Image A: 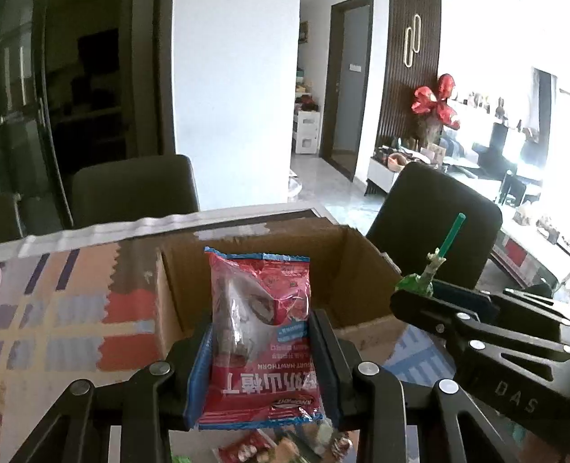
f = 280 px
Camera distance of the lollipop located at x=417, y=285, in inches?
I'd estimate 5.6 inches.
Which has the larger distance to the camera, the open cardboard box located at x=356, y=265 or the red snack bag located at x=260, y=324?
The farther one is the open cardboard box.
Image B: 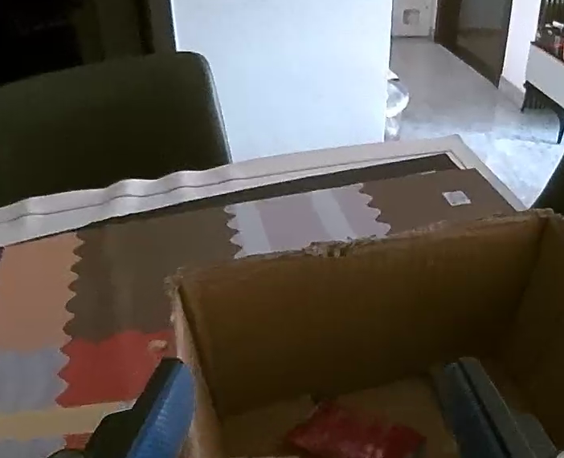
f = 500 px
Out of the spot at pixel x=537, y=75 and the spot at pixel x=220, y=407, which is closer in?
The spot at pixel x=220, y=407 is the nearer one.
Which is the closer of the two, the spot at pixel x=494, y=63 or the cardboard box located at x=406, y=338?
Should be the cardboard box located at x=406, y=338.
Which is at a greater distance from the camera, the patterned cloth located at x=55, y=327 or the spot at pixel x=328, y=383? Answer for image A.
The patterned cloth located at x=55, y=327 is further.
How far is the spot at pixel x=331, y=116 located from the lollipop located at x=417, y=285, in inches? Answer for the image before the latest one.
Around 141.7 inches.
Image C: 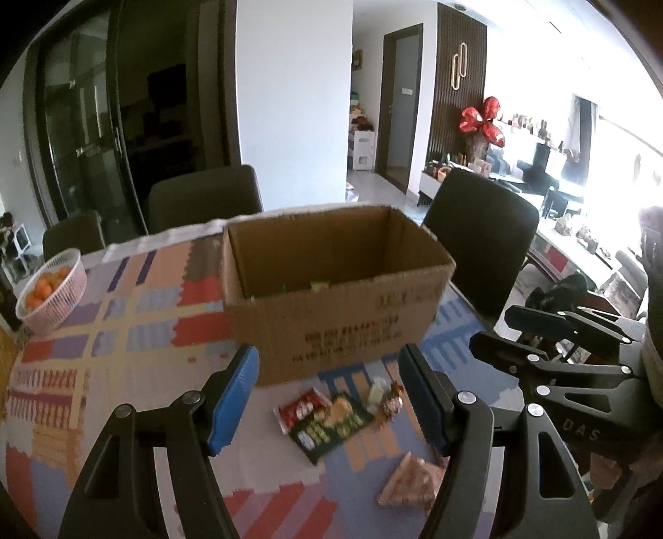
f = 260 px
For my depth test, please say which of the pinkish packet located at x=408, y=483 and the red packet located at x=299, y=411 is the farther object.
The red packet is the farther one.
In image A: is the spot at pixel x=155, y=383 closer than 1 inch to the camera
no
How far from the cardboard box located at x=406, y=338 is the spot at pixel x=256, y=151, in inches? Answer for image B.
Around 47.0 inches, point to point.
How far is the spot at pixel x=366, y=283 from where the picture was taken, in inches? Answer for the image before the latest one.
That's 10.7 inches.
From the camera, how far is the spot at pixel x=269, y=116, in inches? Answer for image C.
The depth is 42.4 inches.
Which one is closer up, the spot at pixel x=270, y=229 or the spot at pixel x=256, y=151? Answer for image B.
The spot at pixel x=270, y=229 is closer to the camera.
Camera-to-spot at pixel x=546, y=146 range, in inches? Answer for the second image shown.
About 82.6 inches from the camera.
